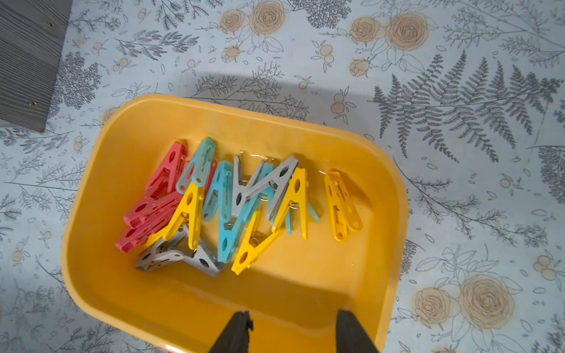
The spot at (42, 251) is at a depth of 28 cm.
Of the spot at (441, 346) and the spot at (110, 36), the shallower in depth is the spot at (441, 346).
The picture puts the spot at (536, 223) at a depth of 19 cm.
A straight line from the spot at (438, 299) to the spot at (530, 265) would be 8 cm long.
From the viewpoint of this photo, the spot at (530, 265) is 18 cm away.
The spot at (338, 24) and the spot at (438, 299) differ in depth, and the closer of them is the spot at (438, 299).
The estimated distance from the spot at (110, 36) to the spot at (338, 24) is 28 cm.
